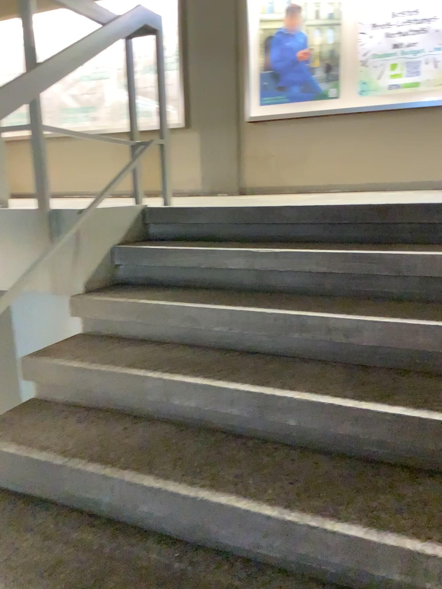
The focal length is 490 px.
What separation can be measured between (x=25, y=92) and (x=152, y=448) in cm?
123

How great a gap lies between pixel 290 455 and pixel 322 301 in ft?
1.94

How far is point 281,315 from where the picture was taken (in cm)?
160

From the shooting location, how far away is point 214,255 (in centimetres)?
200

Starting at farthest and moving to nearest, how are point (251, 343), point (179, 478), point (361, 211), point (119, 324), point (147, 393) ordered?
1. point (361, 211)
2. point (119, 324)
3. point (251, 343)
4. point (147, 393)
5. point (179, 478)

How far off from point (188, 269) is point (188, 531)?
105 centimetres

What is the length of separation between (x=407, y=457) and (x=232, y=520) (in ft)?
1.64

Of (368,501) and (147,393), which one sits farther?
(147,393)

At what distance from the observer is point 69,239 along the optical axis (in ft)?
6.07

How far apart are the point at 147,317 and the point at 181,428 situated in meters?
0.46

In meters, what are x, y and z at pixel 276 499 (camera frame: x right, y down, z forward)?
(0.13, 0.50, 1.16)

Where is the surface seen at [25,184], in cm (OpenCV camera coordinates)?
(-98, -53, 247)

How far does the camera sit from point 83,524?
52.8 inches

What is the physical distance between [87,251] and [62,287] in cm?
19

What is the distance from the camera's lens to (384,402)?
50.7 inches

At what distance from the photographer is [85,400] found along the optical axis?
5.61 feet

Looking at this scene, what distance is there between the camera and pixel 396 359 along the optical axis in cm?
153

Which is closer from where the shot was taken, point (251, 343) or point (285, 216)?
point (251, 343)

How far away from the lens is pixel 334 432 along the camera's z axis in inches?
52.2

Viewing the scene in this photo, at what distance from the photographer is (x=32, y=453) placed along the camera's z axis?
139 centimetres

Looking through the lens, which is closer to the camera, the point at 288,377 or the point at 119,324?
the point at 288,377

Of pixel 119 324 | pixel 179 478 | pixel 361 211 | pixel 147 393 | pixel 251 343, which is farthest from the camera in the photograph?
pixel 361 211

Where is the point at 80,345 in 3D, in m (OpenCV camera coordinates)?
(-0.52, 0.21, 1.83)
